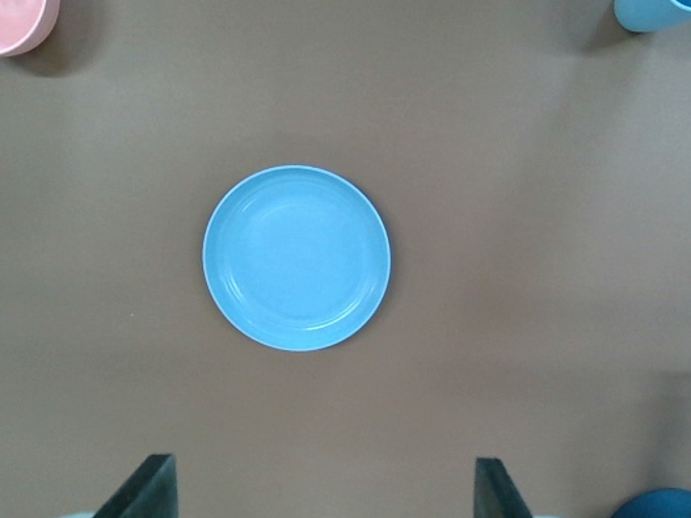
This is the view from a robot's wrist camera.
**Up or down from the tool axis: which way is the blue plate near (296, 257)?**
up

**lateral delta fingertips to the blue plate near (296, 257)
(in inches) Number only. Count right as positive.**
-2.3

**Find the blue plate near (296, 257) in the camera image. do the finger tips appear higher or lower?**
lower

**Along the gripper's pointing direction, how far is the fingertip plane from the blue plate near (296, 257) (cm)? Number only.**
40.1

